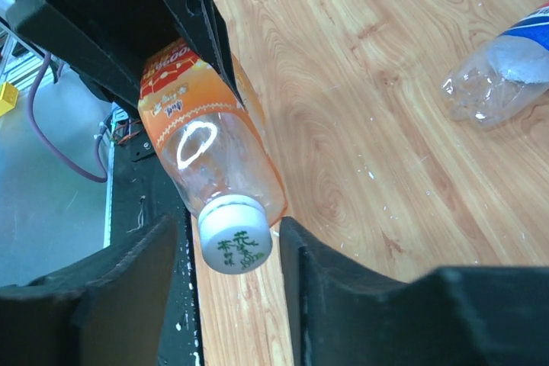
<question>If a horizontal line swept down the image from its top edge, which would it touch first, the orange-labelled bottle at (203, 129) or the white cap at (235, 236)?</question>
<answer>The orange-labelled bottle</answer>
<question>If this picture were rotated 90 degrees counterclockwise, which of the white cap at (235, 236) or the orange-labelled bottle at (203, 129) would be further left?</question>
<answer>The orange-labelled bottle</answer>
